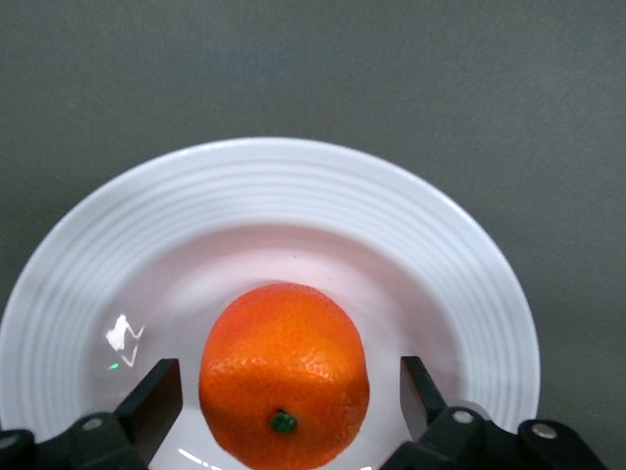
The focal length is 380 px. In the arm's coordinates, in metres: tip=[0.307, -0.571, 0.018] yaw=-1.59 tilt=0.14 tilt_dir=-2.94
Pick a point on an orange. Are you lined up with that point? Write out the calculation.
Orange: pixel (284, 372)
Spot straight below the gripper: (292, 382)
Error right in the image ≈ 0.000 m
Error up in the image ≈ 0.026 m
Image right, in the arm's axes = (cos(yaw), sin(yaw)) = (cos(-1.59), sin(-1.59)) = (-0.019, -1.000)
Image up, in the arm's axes = (-sin(yaw), cos(yaw)) = (1.000, -0.019)
Move = error right × image right + error up × image up = 0.000 × (-0.019, -1.000) + 0.026 × (1.000, -0.019) = (0.026, 0.000) m
Goal = tip + move = (0.307, -0.571) + (0.026, 0.000) = (0.333, -0.571) m
Length of the move = √(0.026² + 0.000²) = 0.026 m
Lined up (within 0.02 m)? 0.026 ≥ 0.02, so no
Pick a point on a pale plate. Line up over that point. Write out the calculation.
Pale plate: pixel (294, 185)
Spot straight below the gripper: (292, 382)
Error right in the image ≈ 0.004 m
Error up in the image ≈ 0.085 m
Image right, in the arm's axes = (cos(yaw), sin(yaw)) = (cos(-1.59), sin(-1.59)) = (-0.019, -1.000)
Image up, in the arm's axes = (-sin(yaw), cos(yaw)) = (1.000, -0.019)
Move = error right × image right + error up × image up = 0.004 × (-0.019, -1.000) + 0.085 × (1.000, -0.019) = (0.085, -0.006) m
Goal = tip + move = (0.307, -0.571) + (0.085, -0.006) = (0.392, -0.577) m
Length of the move = √(0.085² + (-0.006)²) = 0.085 m
Lined up before the move (within 0.02 m)? 0.085 ≥ 0.02, so no
